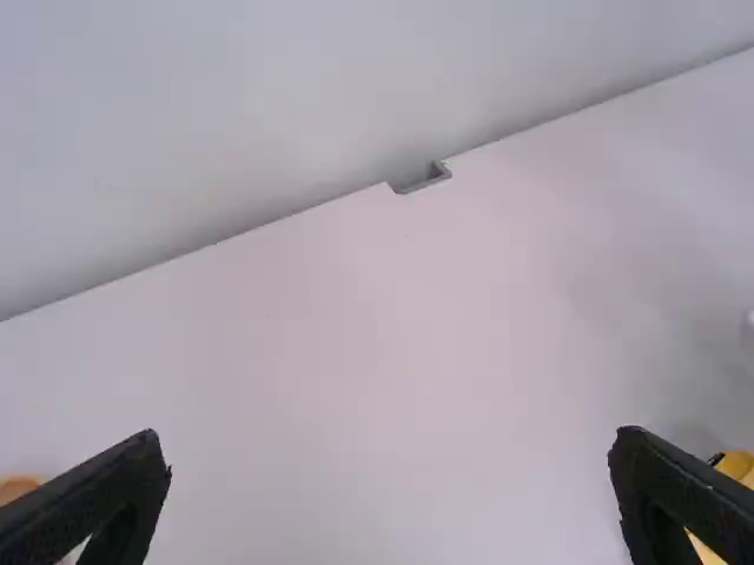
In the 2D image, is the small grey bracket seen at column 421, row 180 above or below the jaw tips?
Above.
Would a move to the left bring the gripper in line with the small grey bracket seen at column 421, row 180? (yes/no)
No.
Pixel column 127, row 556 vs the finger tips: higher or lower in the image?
Lower.
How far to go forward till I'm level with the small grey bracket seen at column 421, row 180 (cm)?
44.2
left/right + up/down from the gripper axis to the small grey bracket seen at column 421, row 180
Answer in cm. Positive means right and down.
3.7, 4.7
